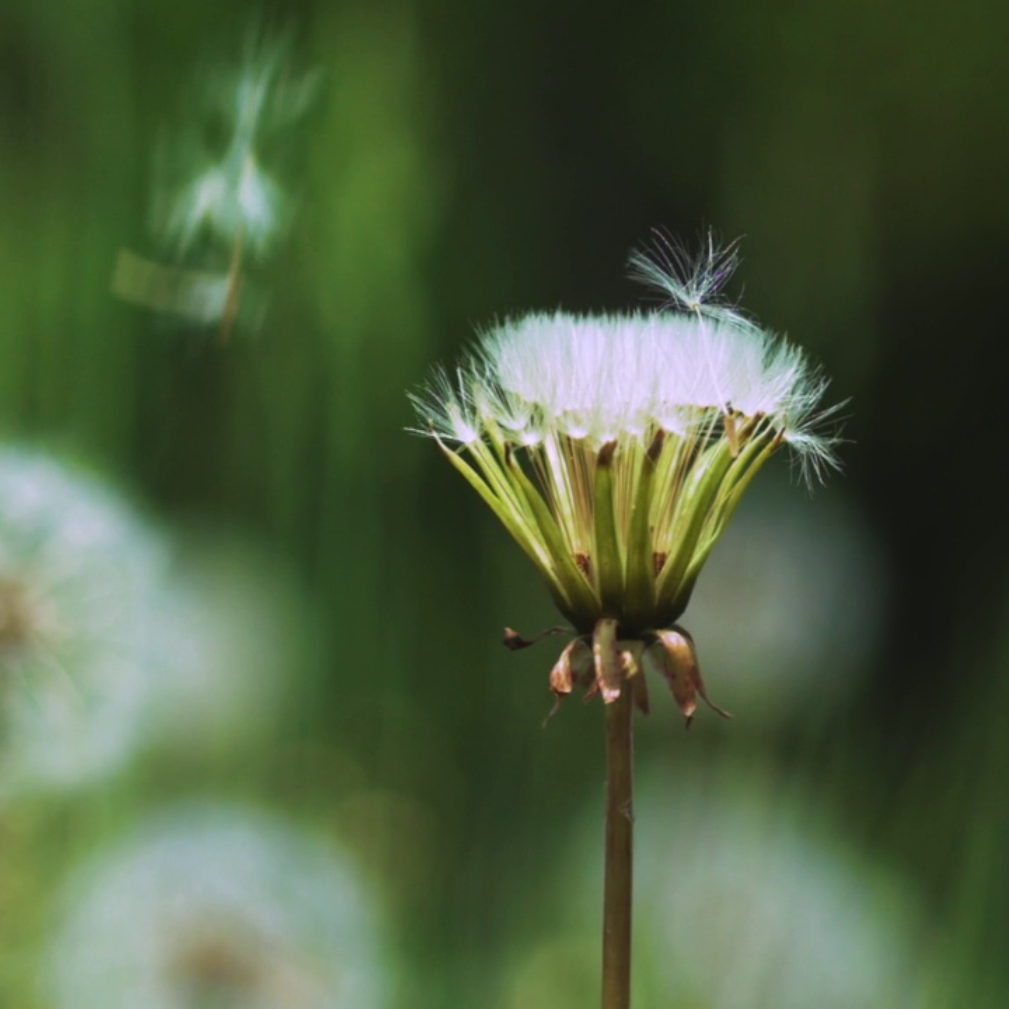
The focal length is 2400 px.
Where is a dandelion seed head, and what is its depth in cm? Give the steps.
Position in the image: (628, 433)
Opposite edges: (488, 505), (796, 351)
Apparent span = sqrt((796 - 488)**2 + (505 - 351)**2) = 344 px
Real span ~ 2.4 cm
Distance from the camera = focal length * real span / apparent span = 2400 * 2.4 / 344 = 16.7 cm
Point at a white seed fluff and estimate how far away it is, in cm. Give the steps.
Position in the image: (624, 383)
Opposite edges: (416, 397), (826, 383)
Apparent span = sqrt((826 - 416)**2 + (397 - 383)**2) = 410 px
Real span ~ 2.8 cm
Distance from the camera = focal length * real span / apparent span = 2400 * 2.8 / 410 = 16.4 cm
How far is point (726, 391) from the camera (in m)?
0.166
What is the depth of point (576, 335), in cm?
16.8
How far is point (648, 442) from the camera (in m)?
0.160
